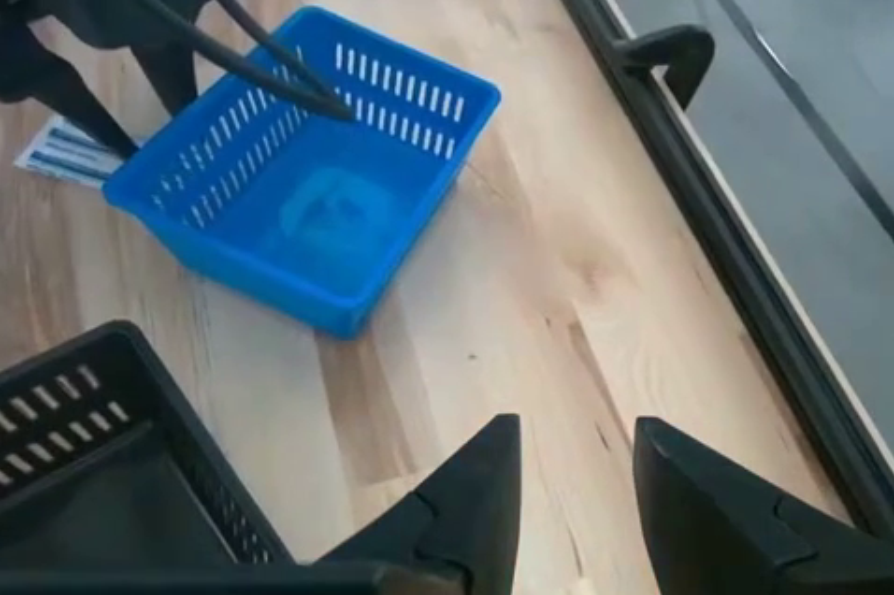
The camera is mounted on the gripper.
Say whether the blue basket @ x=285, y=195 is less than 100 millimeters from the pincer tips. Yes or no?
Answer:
no
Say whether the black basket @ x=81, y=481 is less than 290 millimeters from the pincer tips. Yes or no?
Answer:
yes
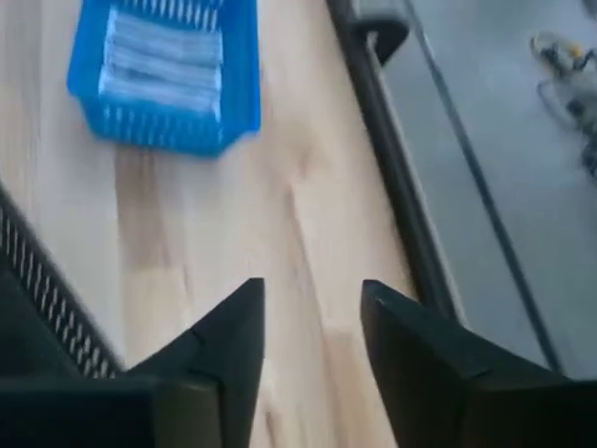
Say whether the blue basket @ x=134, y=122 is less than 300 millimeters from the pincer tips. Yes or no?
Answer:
yes
